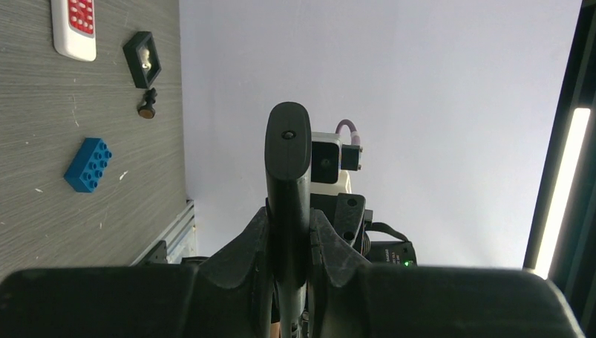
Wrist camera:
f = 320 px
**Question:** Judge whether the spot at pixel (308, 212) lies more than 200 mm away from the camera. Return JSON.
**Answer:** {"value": false}

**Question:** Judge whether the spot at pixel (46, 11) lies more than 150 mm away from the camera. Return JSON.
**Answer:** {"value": true}

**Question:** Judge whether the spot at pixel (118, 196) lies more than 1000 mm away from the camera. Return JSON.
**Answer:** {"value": false}

